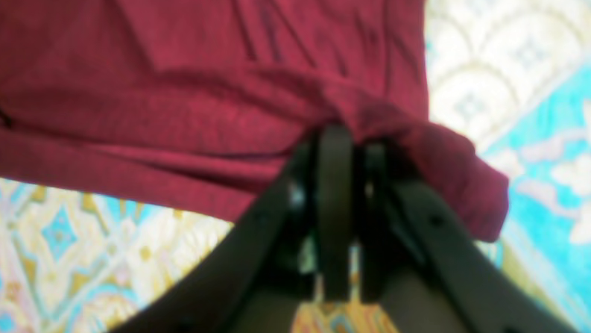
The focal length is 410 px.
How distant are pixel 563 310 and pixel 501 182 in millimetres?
50

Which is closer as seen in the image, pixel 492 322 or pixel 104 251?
pixel 492 322

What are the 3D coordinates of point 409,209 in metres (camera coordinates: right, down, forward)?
(0.024, 0.009, 0.084)

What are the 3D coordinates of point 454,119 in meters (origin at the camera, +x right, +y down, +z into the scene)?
(0.064, -0.019, 0.158)

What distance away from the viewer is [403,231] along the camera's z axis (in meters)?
0.082

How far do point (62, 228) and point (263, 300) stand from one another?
0.250 meters

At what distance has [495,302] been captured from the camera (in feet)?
0.196

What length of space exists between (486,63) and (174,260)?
18.2 centimetres

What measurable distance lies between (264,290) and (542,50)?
0.450 ft

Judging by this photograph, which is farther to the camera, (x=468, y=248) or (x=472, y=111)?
(x=472, y=111)

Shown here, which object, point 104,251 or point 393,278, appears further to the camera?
point 104,251

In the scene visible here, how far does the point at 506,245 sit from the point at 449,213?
80mm

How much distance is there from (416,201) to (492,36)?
0.337 ft

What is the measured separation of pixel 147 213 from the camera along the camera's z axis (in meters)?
0.237

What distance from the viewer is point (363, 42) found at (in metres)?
0.166

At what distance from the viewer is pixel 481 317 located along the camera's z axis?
0.057 m

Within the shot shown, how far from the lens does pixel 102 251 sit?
258 millimetres

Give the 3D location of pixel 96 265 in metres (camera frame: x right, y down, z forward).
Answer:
(-0.118, 0.060, 0.260)

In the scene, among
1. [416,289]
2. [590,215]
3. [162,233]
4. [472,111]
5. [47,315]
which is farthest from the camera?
[47,315]

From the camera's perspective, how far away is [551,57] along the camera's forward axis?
142 mm

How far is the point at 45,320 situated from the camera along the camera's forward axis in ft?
0.921

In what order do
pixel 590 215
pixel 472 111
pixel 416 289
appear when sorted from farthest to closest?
pixel 472 111 → pixel 590 215 → pixel 416 289

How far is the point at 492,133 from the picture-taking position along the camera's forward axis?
15.0cm
